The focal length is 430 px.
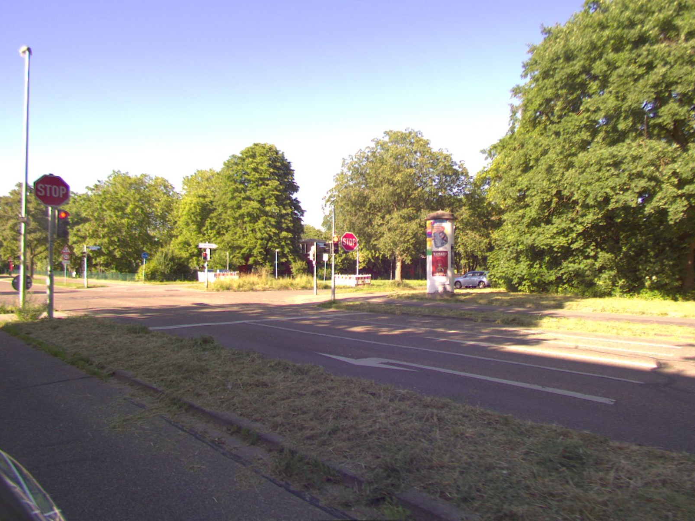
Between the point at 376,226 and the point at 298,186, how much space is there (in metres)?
31.4

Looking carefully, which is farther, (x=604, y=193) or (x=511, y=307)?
(x=511, y=307)

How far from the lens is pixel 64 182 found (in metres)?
13.2

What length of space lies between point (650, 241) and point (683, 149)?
7212mm

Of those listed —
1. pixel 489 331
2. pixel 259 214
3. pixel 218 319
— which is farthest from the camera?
pixel 259 214

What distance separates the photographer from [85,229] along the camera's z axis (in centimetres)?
5229

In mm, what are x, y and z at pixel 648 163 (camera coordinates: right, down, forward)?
(9636, -3013, 13566)

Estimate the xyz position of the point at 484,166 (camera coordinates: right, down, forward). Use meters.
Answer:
(9.82, -6.53, 30.60)

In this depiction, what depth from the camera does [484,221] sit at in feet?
107

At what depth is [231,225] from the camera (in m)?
55.2

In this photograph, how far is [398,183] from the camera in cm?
3129

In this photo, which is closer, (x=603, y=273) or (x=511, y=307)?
(x=511, y=307)

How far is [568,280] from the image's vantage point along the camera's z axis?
22.1m

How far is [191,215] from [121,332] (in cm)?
5053

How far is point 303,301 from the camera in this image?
22587 mm

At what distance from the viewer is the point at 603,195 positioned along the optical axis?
47.4ft

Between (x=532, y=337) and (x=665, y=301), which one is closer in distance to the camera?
(x=532, y=337)

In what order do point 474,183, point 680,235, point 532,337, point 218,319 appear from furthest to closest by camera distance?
1. point 474,183
2. point 680,235
3. point 218,319
4. point 532,337

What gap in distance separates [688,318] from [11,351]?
16940mm

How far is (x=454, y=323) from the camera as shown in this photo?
1297 centimetres

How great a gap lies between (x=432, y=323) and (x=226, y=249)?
1832 inches

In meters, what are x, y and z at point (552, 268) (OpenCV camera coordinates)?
(10.80, 0.42, 22.53)

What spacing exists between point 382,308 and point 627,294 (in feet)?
37.1
